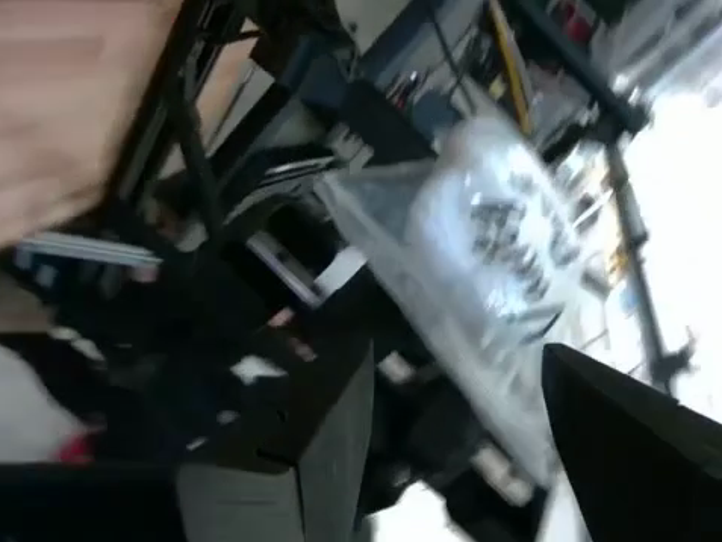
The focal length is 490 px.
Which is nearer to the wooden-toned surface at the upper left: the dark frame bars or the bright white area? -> The dark frame bars
how far between the bag at (494, 256) and the surface at (291, 41)
(Unit: m) Round it. -> 0.44
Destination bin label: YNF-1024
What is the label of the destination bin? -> The destination bin label is YNF-1024.
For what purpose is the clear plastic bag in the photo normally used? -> Holding or packaging items
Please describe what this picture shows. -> A blurry, tilted view shows a clear plastic bag with dark markings or contents near dark gripper parts, with a cluttered, dark-framed workspace and a bright area behind it.
